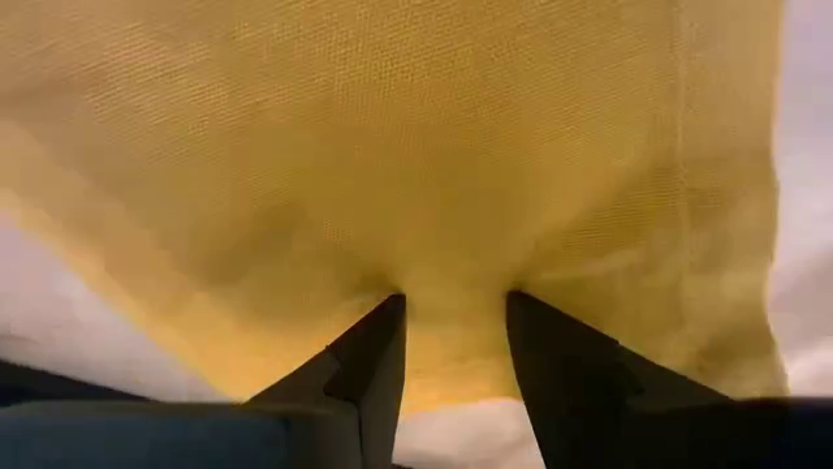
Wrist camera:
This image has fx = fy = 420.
**Question:** How far is it from the fingertips to the napkin at (389,156), in centimetres? A rough figure will do. Answer in a sentence.
**Answer:** The Euclidean distance from the gripper fingertips to the napkin at (389,156) is 5 cm.

